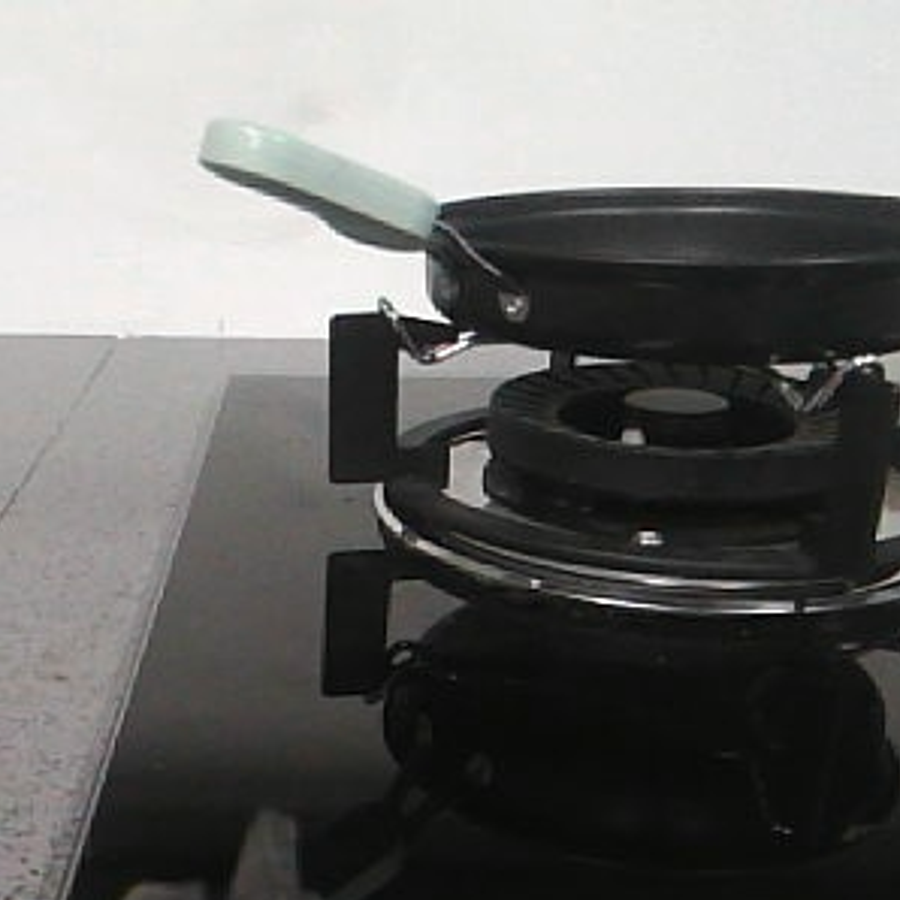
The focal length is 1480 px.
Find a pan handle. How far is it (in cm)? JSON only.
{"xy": [354, 197], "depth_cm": 35.3}
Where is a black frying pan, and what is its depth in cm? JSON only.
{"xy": [611, 273], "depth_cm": 36.4}
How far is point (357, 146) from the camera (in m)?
0.677
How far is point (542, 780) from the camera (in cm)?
30.6
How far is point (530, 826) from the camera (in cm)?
28.8
